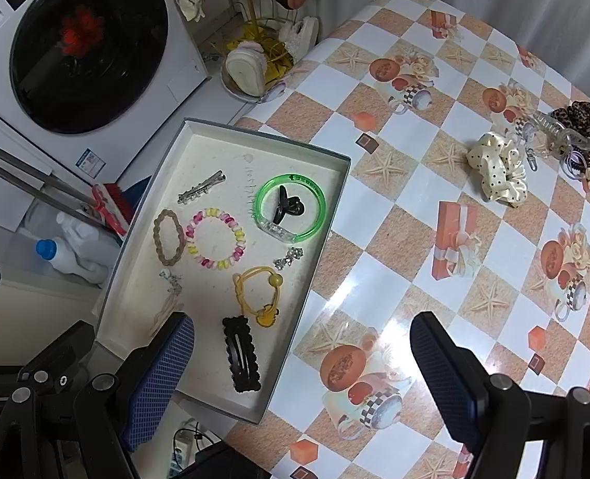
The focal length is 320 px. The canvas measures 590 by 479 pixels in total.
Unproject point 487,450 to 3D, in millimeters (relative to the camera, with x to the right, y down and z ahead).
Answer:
(43, 49, 51)

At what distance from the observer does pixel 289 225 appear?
0.35 m

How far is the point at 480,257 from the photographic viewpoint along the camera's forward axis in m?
0.33

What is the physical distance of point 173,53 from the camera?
861 mm

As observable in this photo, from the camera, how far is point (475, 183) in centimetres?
35.2

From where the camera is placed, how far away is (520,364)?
11.40 inches

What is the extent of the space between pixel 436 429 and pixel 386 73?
0.47 metres

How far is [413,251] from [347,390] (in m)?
0.17

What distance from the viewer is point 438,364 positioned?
0.09 metres

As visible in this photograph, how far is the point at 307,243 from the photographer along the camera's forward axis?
0.34 m

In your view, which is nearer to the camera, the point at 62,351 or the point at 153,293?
the point at 62,351

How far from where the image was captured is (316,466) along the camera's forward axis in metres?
0.28

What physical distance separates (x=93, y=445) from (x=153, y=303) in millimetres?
309

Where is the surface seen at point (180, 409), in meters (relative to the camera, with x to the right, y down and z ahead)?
(-0.348, 0.519, 0.829)

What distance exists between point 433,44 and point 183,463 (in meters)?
1.21

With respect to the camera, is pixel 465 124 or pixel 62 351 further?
pixel 465 124

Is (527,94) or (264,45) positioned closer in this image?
(527,94)

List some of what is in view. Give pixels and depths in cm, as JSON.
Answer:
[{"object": "cream dotted scrunchie", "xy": [499, 174], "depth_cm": 30.6}, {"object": "worktop", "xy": [455, 294], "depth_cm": 32.2}]
